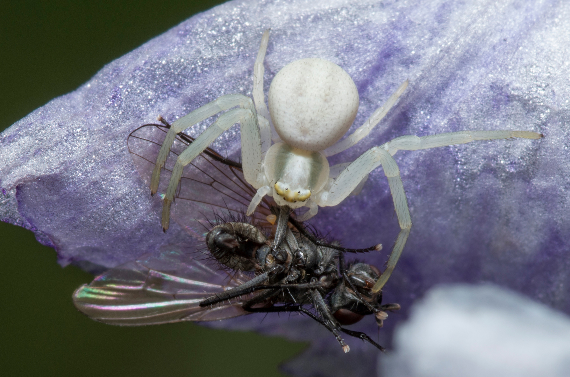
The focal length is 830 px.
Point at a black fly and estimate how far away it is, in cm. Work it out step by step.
Position in the image: (241, 252)
Endpoints: (77, 289), (399, 307)
Size in pixels = √((399 − 77)² + (307 − 289)²) = 323 px
Physical size ≈ 1.2 cm
Depth = focal length × physical size / size in pixels = 830 × 1.2 / 323 = 3.1 cm
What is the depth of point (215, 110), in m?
0.030
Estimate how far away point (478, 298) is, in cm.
3.1
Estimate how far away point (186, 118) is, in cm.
3.0
